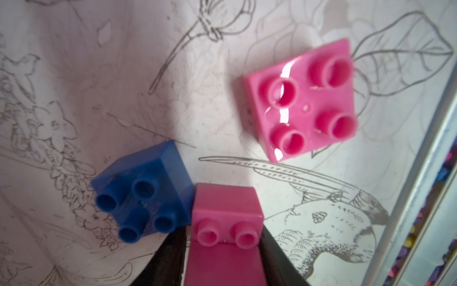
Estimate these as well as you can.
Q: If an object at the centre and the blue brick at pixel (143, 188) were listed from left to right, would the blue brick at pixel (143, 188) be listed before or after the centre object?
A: before
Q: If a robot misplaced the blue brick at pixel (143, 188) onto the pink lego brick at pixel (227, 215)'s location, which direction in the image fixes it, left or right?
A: left
